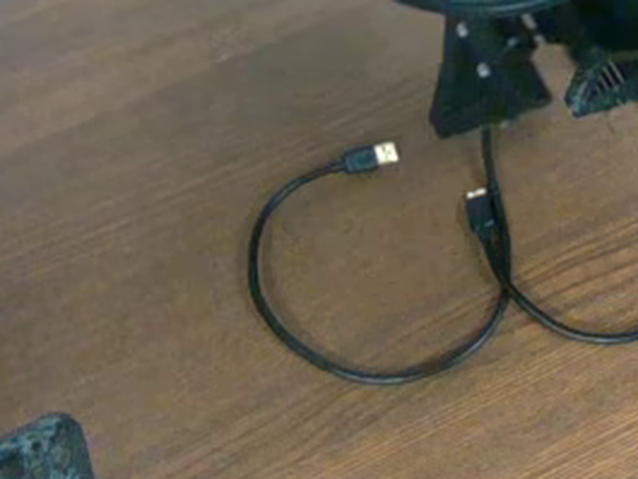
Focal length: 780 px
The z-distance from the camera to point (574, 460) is 38.6 centimeters.
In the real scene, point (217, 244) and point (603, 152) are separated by 24.1 centimeters, point to point.
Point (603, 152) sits 45.7 centimeters from the camera.
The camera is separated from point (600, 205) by 44.2 centimeters.
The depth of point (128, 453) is 44.9 centimeters.
